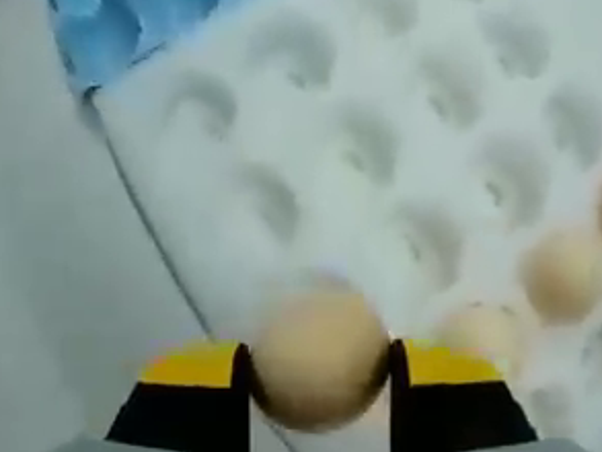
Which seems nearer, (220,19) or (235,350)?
(235,350)

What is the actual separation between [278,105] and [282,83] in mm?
11

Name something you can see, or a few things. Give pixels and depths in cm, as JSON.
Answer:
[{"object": "egg", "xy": [319, 354], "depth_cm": 10.5}]

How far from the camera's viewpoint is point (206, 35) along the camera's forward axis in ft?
0.639

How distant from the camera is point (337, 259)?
0.183 metres

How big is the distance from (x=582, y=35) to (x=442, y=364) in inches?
9.37

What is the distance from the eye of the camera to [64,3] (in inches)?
7.99

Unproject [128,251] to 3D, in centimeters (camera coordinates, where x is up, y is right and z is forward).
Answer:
(-1.7, -9.2, 22.0)

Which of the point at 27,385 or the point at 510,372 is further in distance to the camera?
the point at 27,385

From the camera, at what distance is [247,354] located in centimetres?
11.2

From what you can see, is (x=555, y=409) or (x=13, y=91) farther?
(x=13, y=91)

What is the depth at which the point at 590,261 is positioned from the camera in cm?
16.7

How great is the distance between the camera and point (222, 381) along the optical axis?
9.2 cm

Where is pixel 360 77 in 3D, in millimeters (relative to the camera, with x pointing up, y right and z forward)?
(68, 28, 190)

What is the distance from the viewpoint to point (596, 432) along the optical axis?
165 mm

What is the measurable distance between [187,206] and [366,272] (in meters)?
0.083

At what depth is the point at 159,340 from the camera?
216mm

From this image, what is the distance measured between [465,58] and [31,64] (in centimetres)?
26.6
